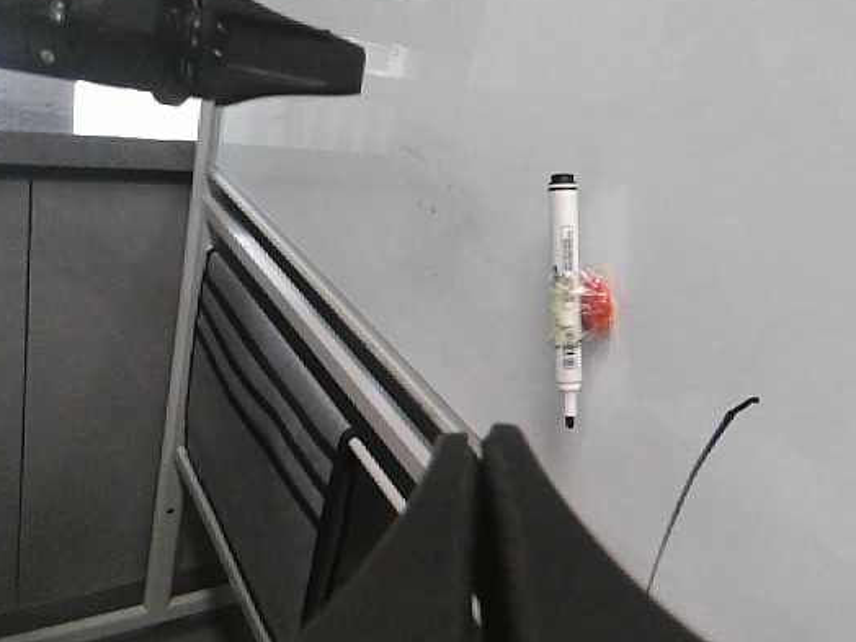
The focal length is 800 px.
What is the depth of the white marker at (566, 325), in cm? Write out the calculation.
True span ≈ 13.4 cm
Opposite edges: (564, 175), (568, 426)
Span in pixels = √((568 - 564)² + (426 - 175)²) = 251 px
Distance = focal length · true span / span in pixels = 800 · 13.4 / 251 = 42.7 cm
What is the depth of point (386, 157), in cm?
61.3
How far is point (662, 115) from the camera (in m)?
0.388
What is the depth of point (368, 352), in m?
0.641
